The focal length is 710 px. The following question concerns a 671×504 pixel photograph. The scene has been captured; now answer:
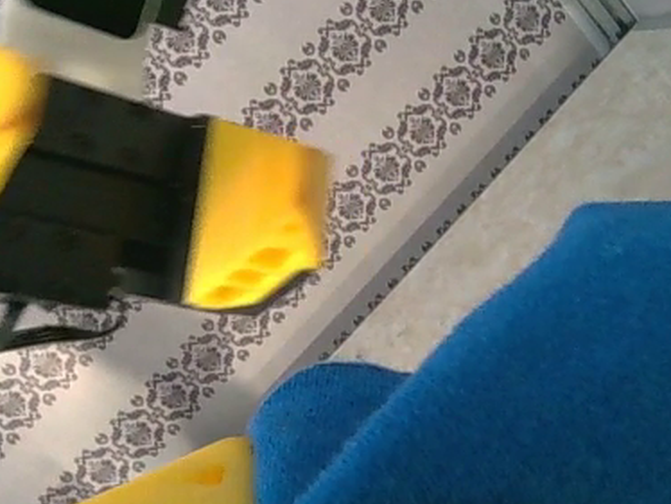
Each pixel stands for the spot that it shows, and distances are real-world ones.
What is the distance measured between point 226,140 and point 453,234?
578mm

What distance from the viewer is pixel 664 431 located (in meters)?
0.079

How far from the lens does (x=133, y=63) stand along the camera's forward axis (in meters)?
0.228

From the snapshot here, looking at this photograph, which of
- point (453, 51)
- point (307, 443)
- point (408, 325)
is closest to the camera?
point (307, 443)

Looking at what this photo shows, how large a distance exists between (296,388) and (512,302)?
0.093 feet

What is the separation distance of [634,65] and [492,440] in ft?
2.465

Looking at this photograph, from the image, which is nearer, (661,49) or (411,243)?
(661,49)

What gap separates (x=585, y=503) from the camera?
75 millimetres

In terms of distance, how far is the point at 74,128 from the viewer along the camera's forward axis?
0.671ft

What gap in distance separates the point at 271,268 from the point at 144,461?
699mm

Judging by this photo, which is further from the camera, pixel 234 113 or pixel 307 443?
pixel 234 113

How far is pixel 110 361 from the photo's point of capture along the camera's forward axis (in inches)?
30.37

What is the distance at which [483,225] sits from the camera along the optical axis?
28.80 inches

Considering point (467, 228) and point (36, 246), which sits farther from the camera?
point (467, 228)

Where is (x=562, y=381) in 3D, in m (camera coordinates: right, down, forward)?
(0.023, 0.013, 0.076)

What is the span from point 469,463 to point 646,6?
0.846 metres

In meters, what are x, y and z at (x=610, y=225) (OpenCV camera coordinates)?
(0.035, -0.004, 0.096)

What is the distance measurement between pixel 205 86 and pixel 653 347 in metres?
0.698

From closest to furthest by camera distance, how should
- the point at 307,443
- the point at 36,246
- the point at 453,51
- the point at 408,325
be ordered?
the point at 307,443 → the point at 36,246 → the point at 408,325 → the point at 453,51

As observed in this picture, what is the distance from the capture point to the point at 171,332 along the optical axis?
0.786 meters

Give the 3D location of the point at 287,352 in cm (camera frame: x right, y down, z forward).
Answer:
(-5.7, 11.7, 83.5)

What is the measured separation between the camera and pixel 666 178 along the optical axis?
589 mm

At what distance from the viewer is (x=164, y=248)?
0.226 meters
